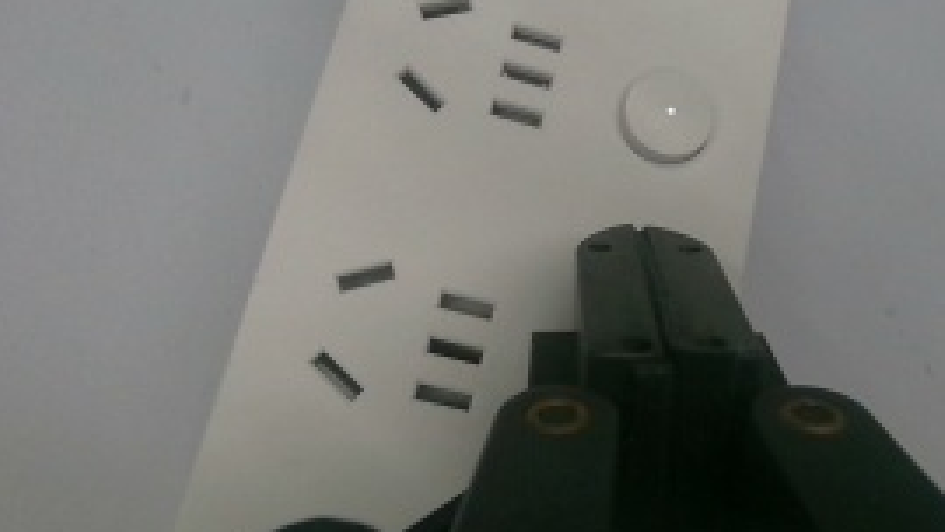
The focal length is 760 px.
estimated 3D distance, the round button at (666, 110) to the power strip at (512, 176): 27 millimetres
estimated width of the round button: 14 millimetres
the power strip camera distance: 115 millimetres
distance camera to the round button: 120 millimetres
